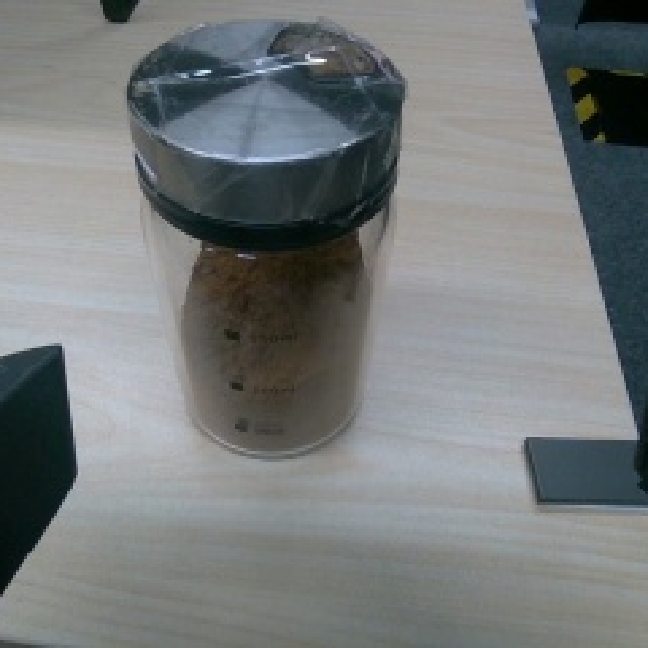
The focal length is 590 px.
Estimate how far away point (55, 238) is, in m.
0.21
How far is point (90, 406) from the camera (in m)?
0.17
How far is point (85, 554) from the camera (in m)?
0.14
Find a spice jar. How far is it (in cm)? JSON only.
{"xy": [268, 244], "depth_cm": 9.9}
